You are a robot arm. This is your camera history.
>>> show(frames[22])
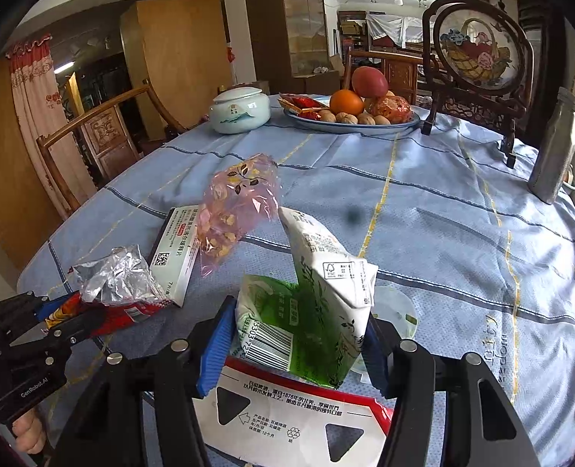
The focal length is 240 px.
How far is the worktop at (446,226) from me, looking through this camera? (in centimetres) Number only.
20.2
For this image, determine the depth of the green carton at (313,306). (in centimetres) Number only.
10.2
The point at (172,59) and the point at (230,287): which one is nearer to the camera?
point at (230,287)
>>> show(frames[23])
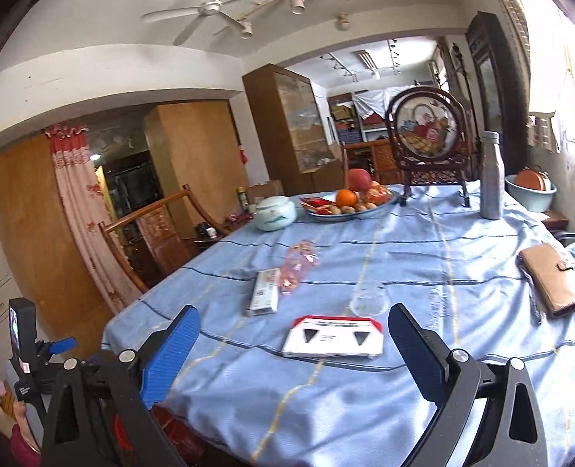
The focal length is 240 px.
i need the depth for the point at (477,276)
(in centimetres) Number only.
27.5
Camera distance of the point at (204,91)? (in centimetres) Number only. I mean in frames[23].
200.3
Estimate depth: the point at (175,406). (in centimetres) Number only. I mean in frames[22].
4.5
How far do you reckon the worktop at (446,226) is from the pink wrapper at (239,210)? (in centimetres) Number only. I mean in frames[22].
20.2
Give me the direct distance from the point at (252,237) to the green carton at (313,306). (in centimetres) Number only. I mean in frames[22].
12.8
